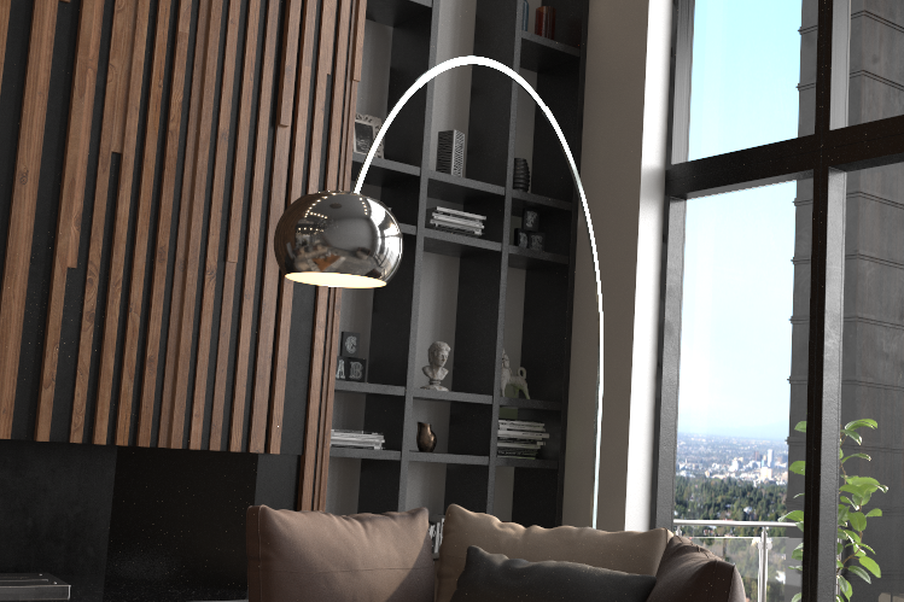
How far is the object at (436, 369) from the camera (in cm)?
509.9
